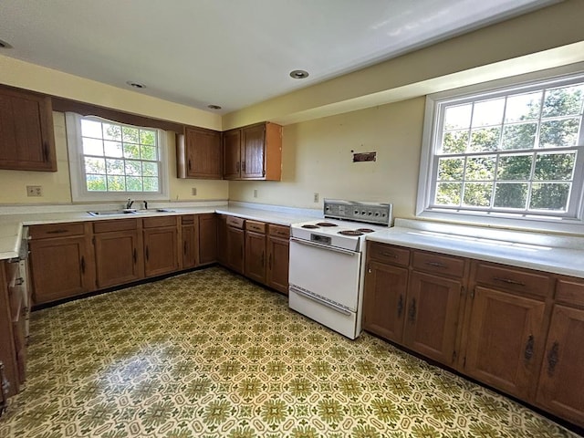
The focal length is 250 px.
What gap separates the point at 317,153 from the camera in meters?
3.20

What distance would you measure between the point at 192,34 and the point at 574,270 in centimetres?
283

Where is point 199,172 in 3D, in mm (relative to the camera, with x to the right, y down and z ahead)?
(-1438, -730, 3902)

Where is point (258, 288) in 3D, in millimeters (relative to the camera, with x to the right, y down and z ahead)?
(-424, 889, 3201)

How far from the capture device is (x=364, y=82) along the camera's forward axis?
2326 millimetres

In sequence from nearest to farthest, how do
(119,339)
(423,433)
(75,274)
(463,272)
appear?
(423,433)
(463,272)
(119,339)
(75,274)

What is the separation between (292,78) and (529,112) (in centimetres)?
205

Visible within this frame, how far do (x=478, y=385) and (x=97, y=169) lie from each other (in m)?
4.35

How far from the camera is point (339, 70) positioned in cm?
239

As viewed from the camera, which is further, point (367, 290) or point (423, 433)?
point (367, 290)

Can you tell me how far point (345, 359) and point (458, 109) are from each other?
233 cm

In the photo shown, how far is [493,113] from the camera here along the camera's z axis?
2.07 metres

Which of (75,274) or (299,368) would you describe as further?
(75,274)

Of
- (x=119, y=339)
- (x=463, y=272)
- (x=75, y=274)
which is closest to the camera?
(x=463, y=272)

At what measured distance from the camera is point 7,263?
4.72ft

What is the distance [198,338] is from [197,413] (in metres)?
0.74

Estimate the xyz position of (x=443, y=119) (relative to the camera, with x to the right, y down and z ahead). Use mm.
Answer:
(1388, -904, 2295)

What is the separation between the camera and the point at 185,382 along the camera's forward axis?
1664mm

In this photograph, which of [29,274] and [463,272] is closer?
[463,272]

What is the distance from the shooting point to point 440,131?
2314 millimetres

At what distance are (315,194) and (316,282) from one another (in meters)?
1.27

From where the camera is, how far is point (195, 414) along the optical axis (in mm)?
1438

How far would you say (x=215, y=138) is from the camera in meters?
4.09
